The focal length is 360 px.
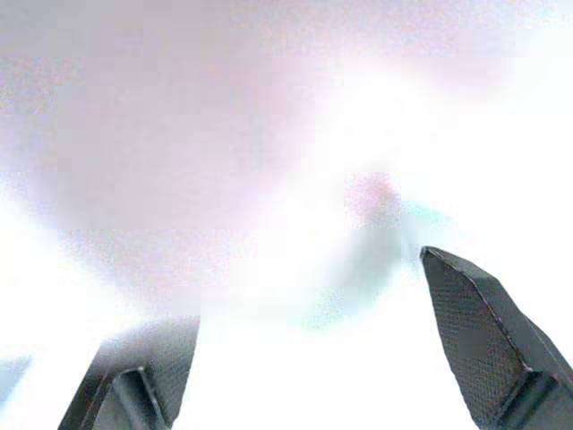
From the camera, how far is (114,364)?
63mm

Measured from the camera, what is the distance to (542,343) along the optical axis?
0.221ft

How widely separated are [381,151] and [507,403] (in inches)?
2.24

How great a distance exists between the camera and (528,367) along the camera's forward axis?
0.06 metres

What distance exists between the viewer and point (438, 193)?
9.1 cm

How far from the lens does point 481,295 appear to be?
7.8cm

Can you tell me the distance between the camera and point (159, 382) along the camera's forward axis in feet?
0.24

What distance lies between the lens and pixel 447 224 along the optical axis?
0.09 m

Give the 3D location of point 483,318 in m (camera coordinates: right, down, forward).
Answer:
(0.041, 0.023, 0.075)

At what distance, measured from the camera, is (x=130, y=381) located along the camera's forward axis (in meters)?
0.07

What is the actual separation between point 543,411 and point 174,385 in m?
0.07

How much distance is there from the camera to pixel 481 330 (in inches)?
2.98

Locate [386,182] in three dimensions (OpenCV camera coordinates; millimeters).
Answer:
(26, -7, 95)

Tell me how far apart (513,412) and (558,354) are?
0.01 meters

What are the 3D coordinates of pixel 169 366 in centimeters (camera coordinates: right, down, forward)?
(-2.4, 3.2, 7.2)

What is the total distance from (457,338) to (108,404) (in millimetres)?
75

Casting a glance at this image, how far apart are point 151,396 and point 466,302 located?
71 mm
